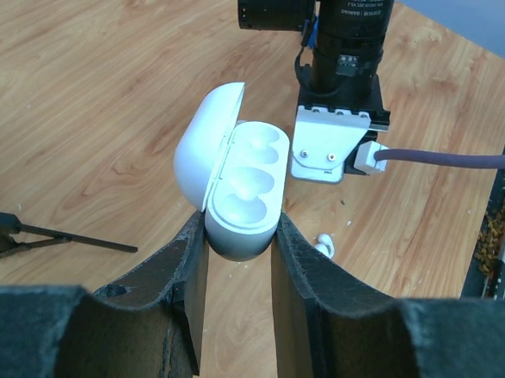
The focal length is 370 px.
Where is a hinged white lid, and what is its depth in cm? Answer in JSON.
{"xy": [201, 146], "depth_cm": 11.5}
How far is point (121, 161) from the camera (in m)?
0.398
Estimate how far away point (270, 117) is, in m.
0.473
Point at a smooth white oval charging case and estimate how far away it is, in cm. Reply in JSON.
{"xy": [231, 156], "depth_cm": 12.8}
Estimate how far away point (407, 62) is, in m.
0.589
